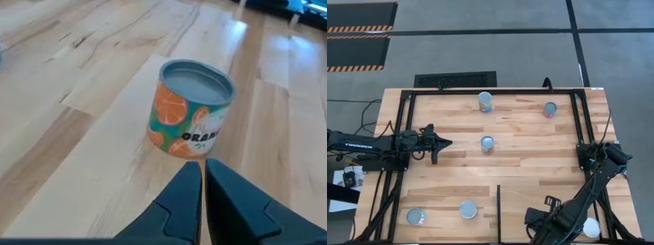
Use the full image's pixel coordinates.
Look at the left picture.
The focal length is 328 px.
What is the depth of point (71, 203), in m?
0.22
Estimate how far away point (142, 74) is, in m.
0.36
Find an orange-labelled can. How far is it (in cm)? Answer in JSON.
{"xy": [191, 122], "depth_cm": 25.3}
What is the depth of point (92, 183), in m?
0.24
